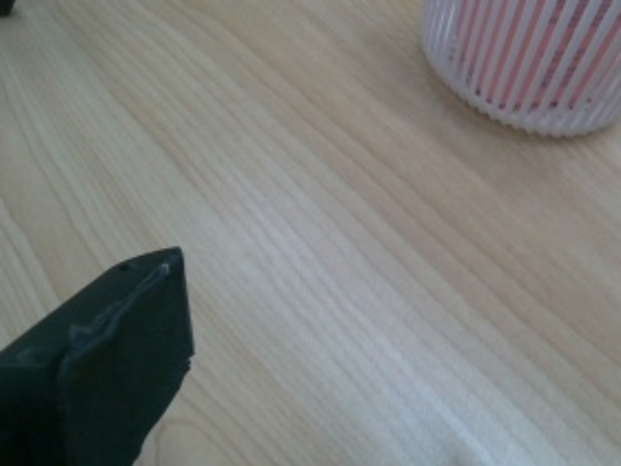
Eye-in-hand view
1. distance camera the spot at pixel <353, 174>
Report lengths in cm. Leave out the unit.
22.0
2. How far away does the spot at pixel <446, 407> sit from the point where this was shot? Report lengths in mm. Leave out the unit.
160
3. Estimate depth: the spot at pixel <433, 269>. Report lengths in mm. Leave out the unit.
190
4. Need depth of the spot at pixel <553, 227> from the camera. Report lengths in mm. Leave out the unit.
198
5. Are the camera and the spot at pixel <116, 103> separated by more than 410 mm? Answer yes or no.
No.
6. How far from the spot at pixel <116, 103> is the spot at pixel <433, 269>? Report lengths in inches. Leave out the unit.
7.0
